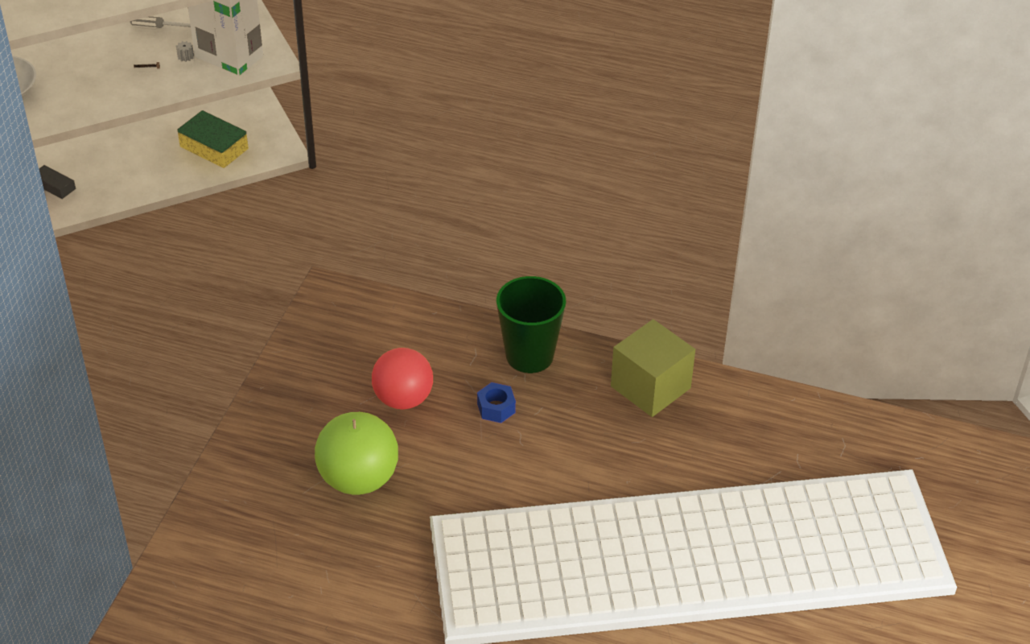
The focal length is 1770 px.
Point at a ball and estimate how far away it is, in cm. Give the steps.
Pixel: (401, 378)
Edges: (372, 378), (432, 378)
Size in the image = 432 - 372 = 60 px
True size ~ 5.5 cm
Distance from the camera = focal length * true size / size in the image = 1770 * 5.5 / 60 = 162.2 cm
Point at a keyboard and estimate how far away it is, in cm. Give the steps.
Pixel: (685, 557)
Edges: (437, 581), (935, 532)
Size in the image = sqrt((935 - 437)**2 + (581 - 532)**2) = 500 px
True size ~ 43.3 cm
Distance from the camera = focal length * true size / size in the image = 1770 * 43.3 / 500 = 153.3 cm
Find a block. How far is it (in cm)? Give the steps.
Pixel: (653, 367)
Edges: (619, 342), (684, 391)
Size in the image = sqrt((684 - 619)**2 + (391 - 342)**2) = 81 px
True size ~ 7.9 cm
Distance from the camera = focal length * true size / size in the image = 1770 * 7.9 / 81 = 172.6 cm
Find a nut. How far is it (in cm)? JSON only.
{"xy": [496, 395], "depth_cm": 165.0}
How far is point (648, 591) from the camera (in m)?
1.483
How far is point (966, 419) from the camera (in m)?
2.641
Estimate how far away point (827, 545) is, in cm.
151.9
